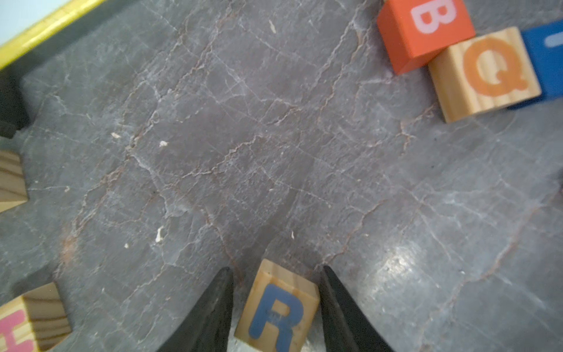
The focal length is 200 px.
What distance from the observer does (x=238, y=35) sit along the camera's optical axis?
11.3cm

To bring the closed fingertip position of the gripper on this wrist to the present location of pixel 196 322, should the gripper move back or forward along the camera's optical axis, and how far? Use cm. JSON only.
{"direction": "back", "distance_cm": 3.2}

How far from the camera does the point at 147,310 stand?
0.107m

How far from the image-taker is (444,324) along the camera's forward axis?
0.093 m

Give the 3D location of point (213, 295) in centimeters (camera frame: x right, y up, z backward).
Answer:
(-2.4, -4.5, -7.6)

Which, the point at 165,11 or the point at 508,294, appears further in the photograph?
the point at 165,11

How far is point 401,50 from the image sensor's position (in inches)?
3.65

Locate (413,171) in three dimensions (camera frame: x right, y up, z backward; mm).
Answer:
(69, 0, -99)

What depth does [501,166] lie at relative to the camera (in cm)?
9.5

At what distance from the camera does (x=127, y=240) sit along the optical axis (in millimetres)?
111

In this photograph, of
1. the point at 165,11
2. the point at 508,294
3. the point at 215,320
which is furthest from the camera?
the point at 165,11

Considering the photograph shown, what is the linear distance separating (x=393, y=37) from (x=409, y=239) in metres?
0.092

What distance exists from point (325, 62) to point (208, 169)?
83 millimetres

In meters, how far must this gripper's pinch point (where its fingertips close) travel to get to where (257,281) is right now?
0.013

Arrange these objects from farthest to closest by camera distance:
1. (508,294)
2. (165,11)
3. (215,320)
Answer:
(165,11), (508,294), (215,320)

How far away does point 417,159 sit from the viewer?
0.099 m

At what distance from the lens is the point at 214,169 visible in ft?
0.356

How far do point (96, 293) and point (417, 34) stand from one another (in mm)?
206

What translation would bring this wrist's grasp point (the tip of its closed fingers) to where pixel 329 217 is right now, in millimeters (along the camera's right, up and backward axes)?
(26, 28, -6)

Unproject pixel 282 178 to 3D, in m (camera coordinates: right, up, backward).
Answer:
(0.003, -0.004, -0.105)

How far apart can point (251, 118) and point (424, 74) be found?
0.304ft

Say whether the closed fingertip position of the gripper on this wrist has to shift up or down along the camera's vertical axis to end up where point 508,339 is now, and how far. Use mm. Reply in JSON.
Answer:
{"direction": "down", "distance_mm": 22}

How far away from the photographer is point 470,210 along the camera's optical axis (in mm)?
95

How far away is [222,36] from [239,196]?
8.6cm

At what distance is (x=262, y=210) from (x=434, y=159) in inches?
3.56

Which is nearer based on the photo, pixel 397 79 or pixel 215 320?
pixel 215 320
